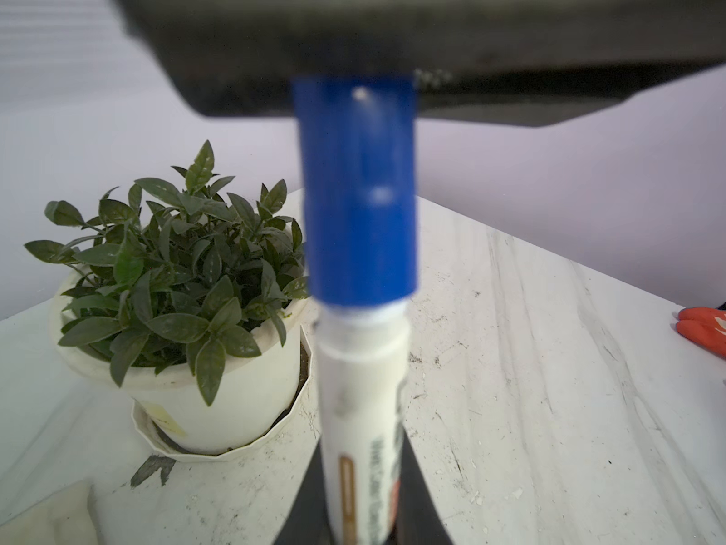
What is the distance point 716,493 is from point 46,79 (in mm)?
745

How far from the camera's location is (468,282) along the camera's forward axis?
458mm

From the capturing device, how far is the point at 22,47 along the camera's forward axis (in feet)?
0.98

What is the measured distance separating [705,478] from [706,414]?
0.08 metres

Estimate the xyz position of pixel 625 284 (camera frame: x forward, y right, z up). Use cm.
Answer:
(48.4, 41.8, -1.7)

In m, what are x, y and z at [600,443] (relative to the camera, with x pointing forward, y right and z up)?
(0.298, 0.231, -0.156)

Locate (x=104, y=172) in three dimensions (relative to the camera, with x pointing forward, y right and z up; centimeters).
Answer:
(38.6, -32.4, 11.7)

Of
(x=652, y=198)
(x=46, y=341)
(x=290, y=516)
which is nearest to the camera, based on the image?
(x=290, y=516)

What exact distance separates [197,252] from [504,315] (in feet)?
1.24

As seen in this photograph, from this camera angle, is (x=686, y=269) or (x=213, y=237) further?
(x=686, y=269)

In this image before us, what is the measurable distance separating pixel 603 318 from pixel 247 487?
47.1 cm

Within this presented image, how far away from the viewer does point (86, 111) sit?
350 mm

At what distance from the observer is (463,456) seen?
28.2 cm

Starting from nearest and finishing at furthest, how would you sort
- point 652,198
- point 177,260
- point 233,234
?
1. point 177,260
2. point 233,234
3. point 652,198

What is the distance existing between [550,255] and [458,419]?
357 mm

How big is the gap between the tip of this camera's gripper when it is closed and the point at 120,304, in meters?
0.14

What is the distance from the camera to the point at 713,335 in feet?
1.28

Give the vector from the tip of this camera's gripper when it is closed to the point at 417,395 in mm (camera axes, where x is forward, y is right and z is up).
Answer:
(228, 57, -70)

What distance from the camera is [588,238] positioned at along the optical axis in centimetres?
54.0

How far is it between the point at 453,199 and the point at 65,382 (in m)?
0.65

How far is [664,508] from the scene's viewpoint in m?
0.26

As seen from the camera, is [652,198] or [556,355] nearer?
[556,355]

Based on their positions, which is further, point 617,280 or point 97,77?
point 617,280

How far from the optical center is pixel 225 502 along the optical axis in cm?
24.4

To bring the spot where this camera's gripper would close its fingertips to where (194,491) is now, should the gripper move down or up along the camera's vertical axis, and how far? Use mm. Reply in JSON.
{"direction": "down", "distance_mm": 114}

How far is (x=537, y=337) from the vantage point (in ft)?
1.28

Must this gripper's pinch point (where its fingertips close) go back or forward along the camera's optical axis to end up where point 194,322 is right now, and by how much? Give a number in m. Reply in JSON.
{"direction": "forward", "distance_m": 0.054}
